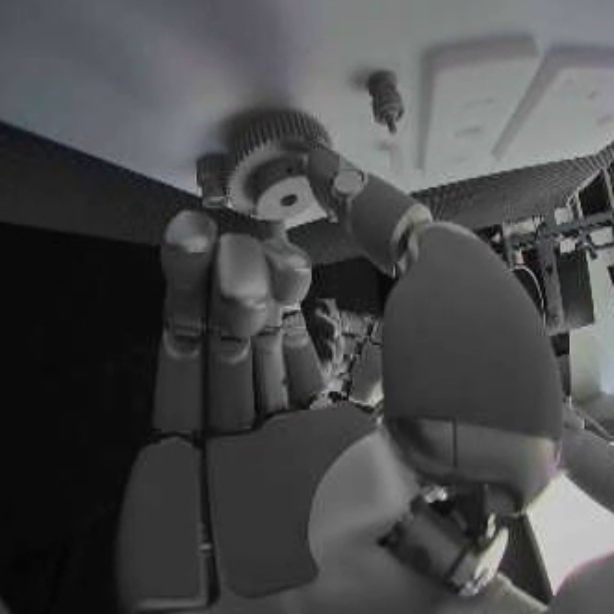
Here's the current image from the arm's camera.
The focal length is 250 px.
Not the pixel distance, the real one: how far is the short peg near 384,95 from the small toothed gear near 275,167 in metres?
0.058 metres

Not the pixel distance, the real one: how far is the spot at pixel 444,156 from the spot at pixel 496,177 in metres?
0.124 metres

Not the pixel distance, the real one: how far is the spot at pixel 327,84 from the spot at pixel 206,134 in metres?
0.063 metres

